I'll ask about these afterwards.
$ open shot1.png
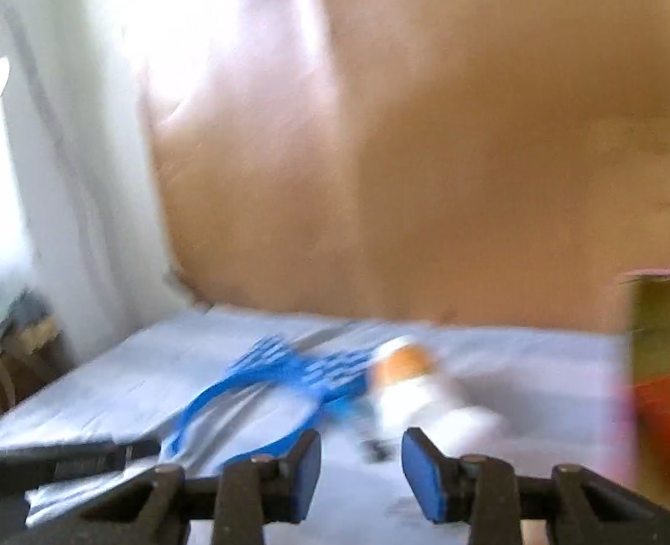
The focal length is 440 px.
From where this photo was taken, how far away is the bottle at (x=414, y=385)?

About 23.6 centimeters.

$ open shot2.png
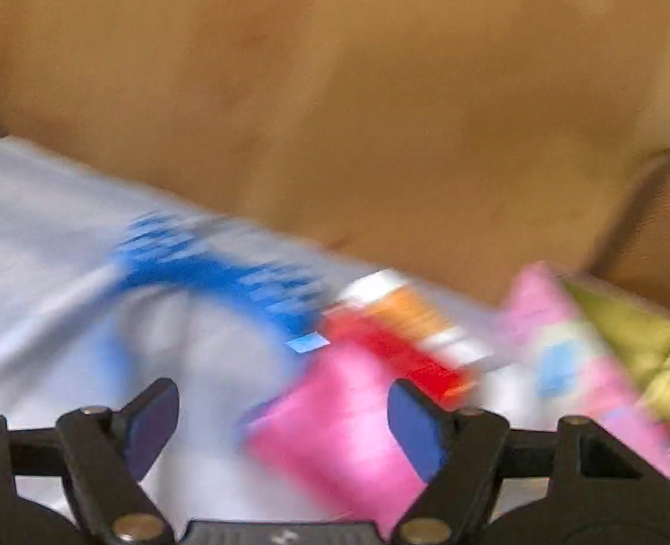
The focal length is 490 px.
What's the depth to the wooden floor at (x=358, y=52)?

About 38.2 centimeters.

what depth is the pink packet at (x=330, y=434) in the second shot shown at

About 21.3 centimeters.

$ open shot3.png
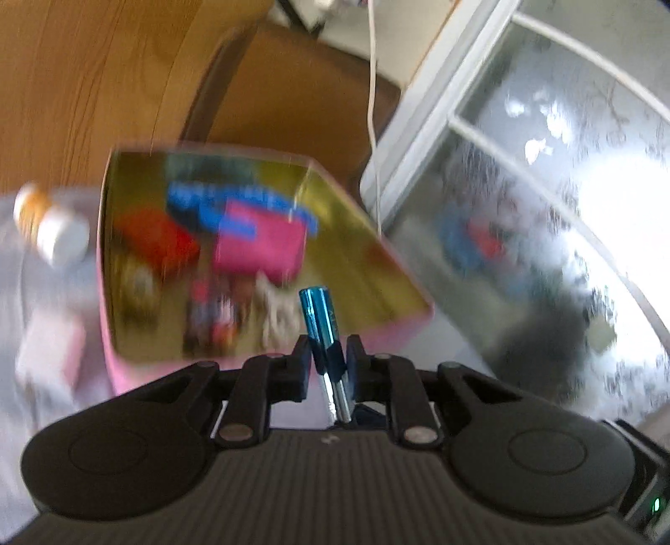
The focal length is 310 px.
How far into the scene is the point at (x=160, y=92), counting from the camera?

About 29.4 centimeters.

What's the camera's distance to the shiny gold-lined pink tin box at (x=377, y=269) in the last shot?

About 37.2 centimeters.

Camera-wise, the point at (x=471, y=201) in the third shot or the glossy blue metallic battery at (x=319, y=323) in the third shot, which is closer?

The glossy blue metallic battery at (x=319, y=323) in the third shot.

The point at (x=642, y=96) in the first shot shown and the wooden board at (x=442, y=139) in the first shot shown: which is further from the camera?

The wooden board at (x=442, y=139) in the first shot shown.

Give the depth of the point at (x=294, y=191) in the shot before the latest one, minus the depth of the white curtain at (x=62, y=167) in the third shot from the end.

-20.2 centimeters.

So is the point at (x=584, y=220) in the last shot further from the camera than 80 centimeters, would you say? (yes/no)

No.

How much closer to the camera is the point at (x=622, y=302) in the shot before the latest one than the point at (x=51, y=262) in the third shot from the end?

15.6 centimeters.

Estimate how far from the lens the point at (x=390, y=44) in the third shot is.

About 41.8 centimeters.

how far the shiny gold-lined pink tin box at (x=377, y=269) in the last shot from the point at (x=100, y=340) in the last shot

About 30.1 centimeters.

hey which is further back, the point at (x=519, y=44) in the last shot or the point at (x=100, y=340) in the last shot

The point at (x=519, y=44) in the last shot.

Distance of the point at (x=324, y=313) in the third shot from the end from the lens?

About 50.6 centimeters.

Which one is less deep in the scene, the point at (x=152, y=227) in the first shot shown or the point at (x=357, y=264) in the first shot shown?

The point at (x=357, y=264) in the first shot shown.

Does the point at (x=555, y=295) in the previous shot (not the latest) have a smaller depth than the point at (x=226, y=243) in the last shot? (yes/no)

No.

